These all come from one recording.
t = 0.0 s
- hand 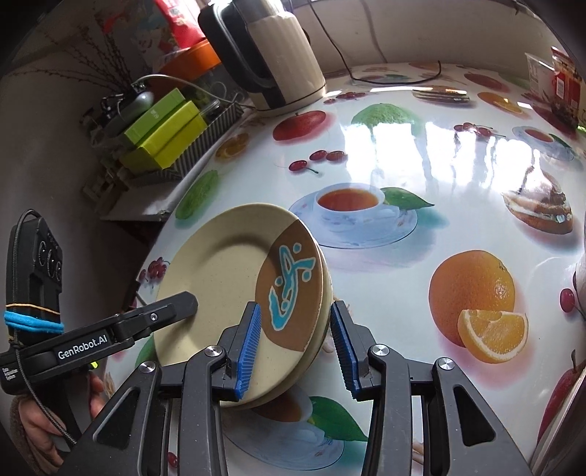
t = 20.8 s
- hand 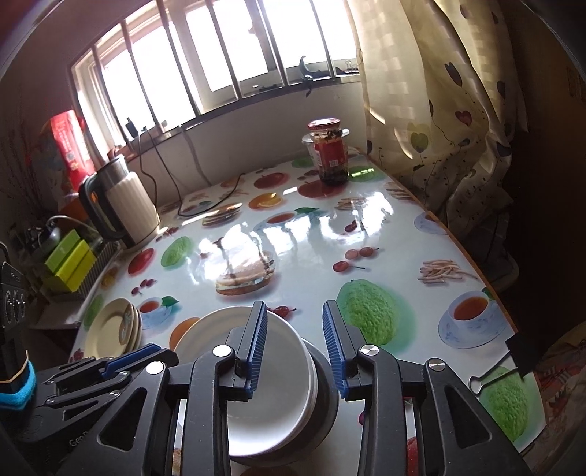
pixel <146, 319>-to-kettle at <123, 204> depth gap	12.6 cm.
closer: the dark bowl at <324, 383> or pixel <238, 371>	Pixel <238, 371>.
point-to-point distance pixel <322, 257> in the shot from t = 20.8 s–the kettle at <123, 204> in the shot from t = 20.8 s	48.1 cm.
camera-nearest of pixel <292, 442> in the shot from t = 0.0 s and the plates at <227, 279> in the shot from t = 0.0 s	Pixel <292, 442> in the shot from t = 0.0 s.
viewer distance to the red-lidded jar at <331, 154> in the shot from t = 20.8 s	41.5 cm.
